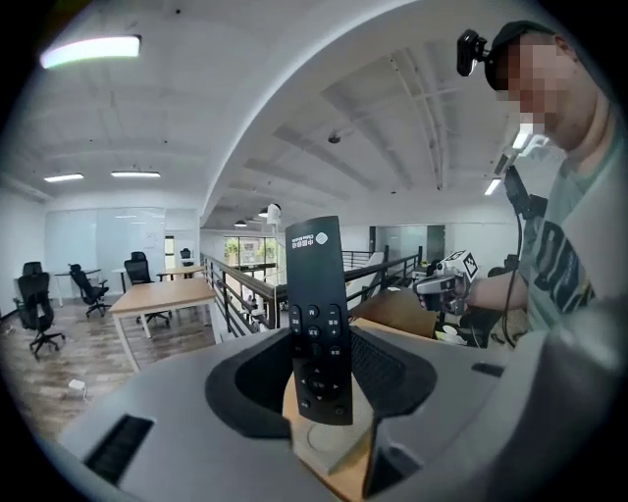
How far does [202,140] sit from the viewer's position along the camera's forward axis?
2336 mm

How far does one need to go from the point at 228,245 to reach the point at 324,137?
6431mm

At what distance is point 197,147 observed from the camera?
2.492 metres

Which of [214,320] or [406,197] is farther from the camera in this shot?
[406,197]

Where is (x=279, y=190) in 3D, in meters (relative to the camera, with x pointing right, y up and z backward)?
(-1.461, 2.523, -5.528)

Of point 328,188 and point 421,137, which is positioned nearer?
point 421,137

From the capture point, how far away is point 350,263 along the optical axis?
7.328 meters

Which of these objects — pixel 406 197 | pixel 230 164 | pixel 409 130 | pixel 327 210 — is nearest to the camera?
pixel 230 164

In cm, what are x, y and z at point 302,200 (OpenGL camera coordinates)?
(-60.8, 246.3, -655.2)

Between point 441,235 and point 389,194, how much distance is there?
3.077 m

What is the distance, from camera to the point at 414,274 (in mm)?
2705

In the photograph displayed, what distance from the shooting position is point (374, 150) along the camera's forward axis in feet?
10.370

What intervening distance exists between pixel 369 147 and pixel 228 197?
5.498 metres

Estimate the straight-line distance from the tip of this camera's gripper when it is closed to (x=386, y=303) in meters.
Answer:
1.310

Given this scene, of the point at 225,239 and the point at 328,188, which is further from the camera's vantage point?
the point at 225,239

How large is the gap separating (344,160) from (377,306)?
413.8 centimetres

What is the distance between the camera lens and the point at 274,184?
5033mm

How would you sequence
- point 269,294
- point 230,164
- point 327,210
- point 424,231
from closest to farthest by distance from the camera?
point 269,294, point 230,164, point 424,231, point 327,210

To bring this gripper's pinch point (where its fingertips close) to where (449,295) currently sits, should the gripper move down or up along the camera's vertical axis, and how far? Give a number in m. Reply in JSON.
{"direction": "down", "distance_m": 0.050}

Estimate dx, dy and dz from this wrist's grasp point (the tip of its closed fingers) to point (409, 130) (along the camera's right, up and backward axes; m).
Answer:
(1.880, 2.545, -2.062)

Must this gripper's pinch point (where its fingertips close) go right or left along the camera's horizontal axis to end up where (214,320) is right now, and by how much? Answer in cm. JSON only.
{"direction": "left", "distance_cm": 101.0}

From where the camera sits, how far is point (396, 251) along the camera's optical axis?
6.922 metres

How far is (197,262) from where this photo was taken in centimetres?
386.3

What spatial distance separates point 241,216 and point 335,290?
821.2 centimetres

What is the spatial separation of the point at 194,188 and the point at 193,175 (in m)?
0.403

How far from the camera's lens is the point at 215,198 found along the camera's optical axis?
243.7 cm

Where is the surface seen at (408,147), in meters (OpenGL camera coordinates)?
(2.189, 2.524, -2.716)
